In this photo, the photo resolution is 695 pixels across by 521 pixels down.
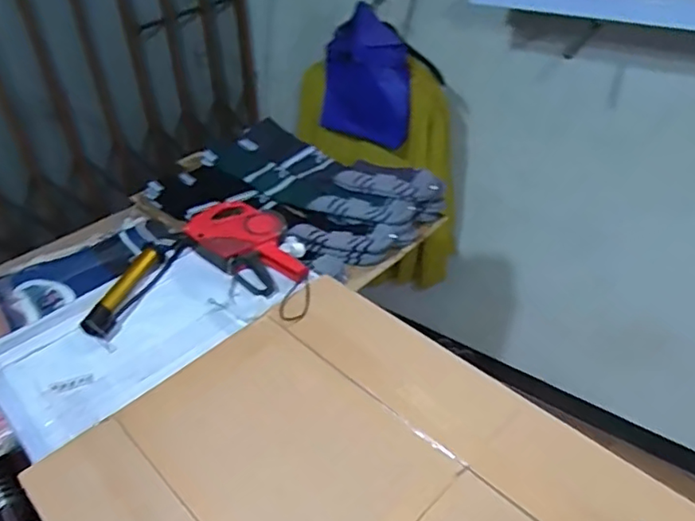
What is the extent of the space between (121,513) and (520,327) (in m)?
1.506

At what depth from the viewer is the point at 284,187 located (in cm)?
133.3

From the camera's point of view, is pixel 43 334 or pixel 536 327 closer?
pixel 43 334

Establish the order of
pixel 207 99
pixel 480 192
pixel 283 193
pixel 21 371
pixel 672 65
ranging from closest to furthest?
pixel 21 371 < pixel 283 193 < pixel 672 65 < pixel 480 192 < pixel 207 99

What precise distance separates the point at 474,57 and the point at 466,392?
4.032ft

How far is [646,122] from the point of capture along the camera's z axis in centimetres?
158.7

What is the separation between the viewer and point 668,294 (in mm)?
1701

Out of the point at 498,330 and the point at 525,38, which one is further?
the point at 498,330

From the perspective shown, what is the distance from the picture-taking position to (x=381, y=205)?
3.927 feet

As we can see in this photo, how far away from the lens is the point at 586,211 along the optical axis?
5.768ft

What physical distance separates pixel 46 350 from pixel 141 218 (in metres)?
0.472

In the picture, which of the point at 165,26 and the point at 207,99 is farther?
the point at 207,99

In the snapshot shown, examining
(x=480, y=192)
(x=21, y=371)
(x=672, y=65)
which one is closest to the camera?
(x=21, y=371)

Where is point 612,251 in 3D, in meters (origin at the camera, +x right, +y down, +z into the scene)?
(0.744, -0.023, 1.748)

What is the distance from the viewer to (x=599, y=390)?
180.9cm

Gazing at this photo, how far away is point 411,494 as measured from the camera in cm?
63.5

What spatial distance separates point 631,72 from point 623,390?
0.874m

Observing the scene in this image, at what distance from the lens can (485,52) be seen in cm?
168.0

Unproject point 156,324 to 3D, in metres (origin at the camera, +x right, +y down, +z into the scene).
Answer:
(-0.291, 0.098, 0.868)

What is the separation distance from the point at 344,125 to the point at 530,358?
0.929 metres

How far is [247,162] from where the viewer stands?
140.6 cm

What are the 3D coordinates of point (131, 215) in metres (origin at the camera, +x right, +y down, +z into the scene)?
(-0.479, -0.101, 1.267)

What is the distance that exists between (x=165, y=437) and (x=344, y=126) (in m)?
1.156
